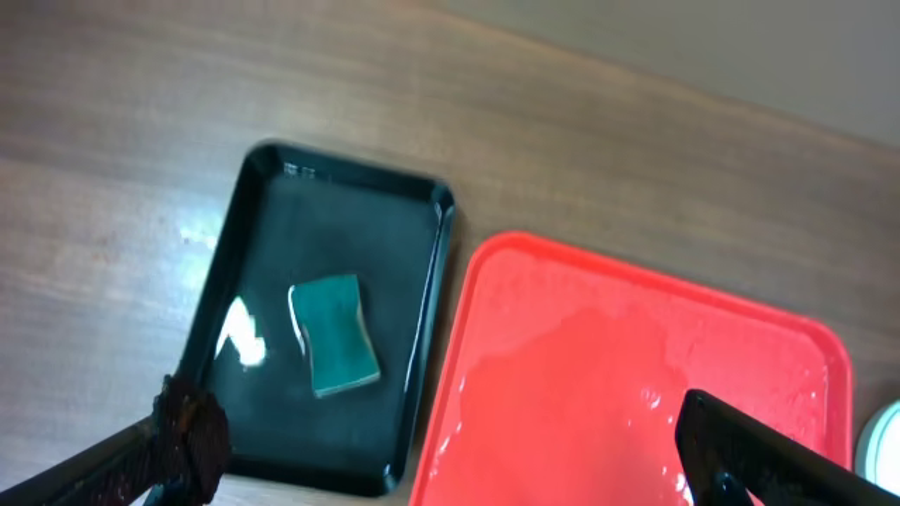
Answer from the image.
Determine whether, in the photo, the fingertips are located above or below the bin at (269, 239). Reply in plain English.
In the photo, the fingertips are below the bin at (269, 239).

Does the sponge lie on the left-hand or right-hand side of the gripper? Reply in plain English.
The side of the gripper that the sponge is on is the left.

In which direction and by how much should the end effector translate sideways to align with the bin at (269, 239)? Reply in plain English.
Relative to the jaws, the side-to-side position of the bin is 6.5 inches to the left.

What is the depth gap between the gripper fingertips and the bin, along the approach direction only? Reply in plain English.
Projected onto the approach axis, the distance from the fingertips to the bin comes to 11.9 inches.

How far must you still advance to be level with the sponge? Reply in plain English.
Moving straight along its axis, the tool tip reaches the level of the sponge after 9.1 inches.

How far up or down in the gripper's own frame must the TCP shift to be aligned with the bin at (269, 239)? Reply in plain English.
The up/down move of the end effector in its own frame that lines it up with the bin at (269, 239) is 3.8 inches down.

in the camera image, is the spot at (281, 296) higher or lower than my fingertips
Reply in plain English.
In the camera image, the spot at (281, 296) appears higher than the fingertips.

